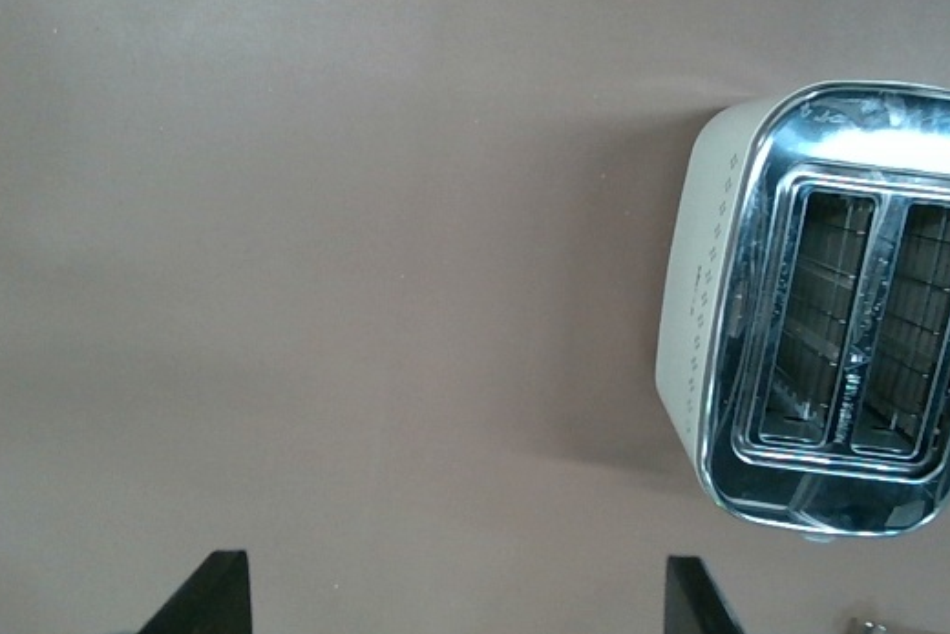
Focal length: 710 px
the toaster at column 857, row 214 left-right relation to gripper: Right
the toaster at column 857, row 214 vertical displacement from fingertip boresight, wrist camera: Up: 8.7 centimeters
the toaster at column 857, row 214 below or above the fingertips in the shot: Above
